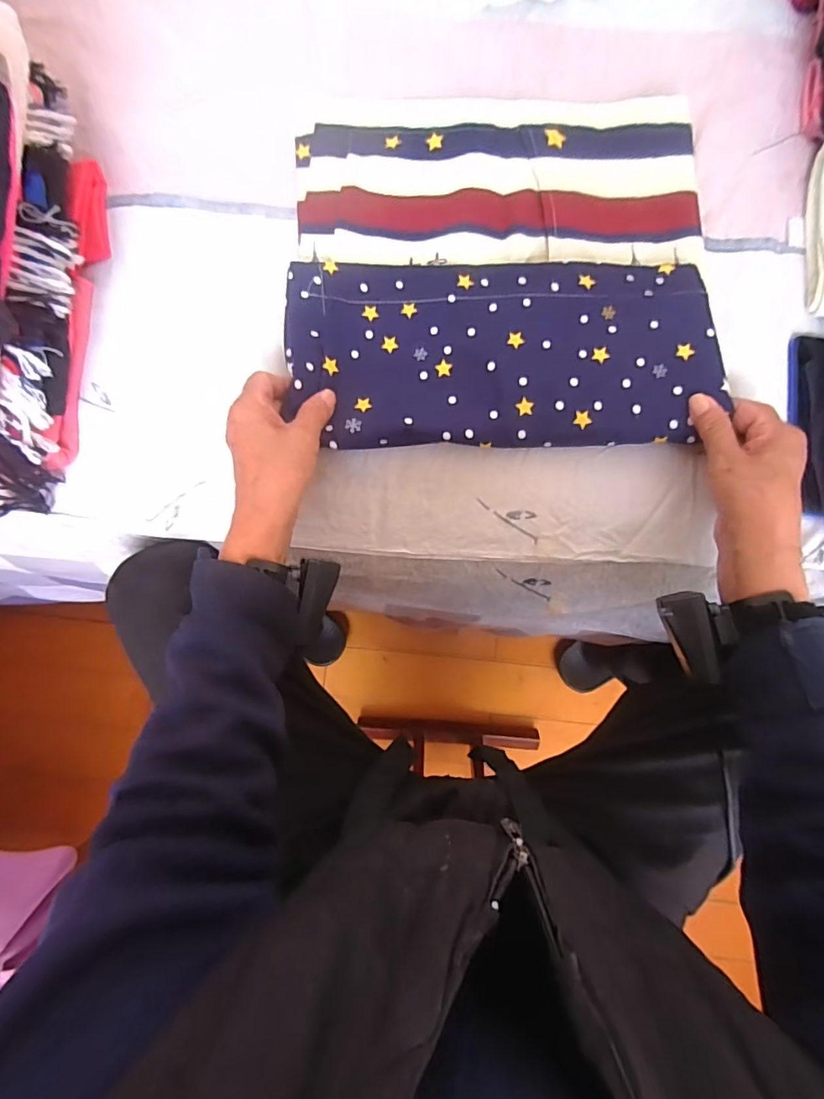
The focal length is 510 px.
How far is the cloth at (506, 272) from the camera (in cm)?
45.0
